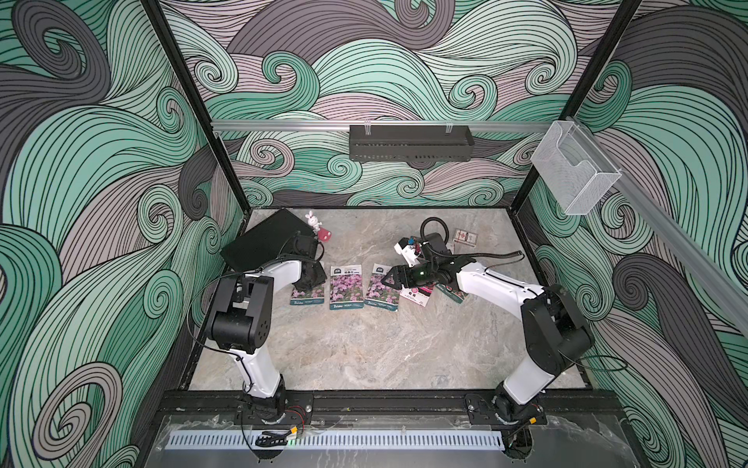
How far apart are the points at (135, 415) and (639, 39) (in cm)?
154.8
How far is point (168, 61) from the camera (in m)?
0.799
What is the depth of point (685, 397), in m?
0.610
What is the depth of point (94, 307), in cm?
58.1
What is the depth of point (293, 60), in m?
0.827
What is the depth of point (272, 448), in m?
0.711
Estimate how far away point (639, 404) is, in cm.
70.9
